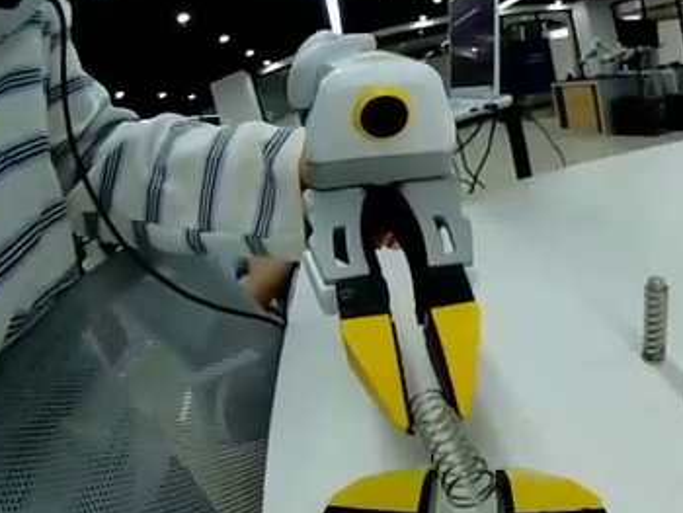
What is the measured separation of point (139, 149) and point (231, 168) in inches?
4.33

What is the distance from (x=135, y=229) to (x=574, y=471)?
0.386 meters

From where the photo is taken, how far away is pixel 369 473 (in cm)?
22.0

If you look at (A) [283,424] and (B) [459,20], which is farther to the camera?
(B) [459,20]

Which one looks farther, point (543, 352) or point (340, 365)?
point (340, 365)

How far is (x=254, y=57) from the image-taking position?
5699mm

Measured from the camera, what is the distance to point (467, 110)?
2.006 ft

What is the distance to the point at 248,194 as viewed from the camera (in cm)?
31.5

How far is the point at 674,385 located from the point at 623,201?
353 millimetres

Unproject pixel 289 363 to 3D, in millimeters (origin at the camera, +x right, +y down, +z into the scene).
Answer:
(-50, 96, 372)

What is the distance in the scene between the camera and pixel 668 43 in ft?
12.557

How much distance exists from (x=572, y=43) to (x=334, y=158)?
652.7cm

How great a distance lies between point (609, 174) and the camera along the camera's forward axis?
562 millimetres

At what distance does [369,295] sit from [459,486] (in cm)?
8.7

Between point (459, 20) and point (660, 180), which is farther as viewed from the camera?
point (459, 20)

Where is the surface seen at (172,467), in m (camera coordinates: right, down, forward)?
(-0.127, 0.138, 0.246)

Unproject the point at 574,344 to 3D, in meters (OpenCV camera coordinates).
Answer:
(0.160, 0.061, 0.249)

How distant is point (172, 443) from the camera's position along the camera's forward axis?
0.265 meters

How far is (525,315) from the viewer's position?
1.004 ft

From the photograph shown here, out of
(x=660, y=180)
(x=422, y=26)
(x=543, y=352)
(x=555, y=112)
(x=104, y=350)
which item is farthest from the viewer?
(x=422, y=26)

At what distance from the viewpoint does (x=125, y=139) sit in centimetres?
34.8

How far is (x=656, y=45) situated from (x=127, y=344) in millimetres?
5369

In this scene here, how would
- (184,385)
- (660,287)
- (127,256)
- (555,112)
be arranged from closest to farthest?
(660,287) < (184,385) < (127,256) < (555,112)
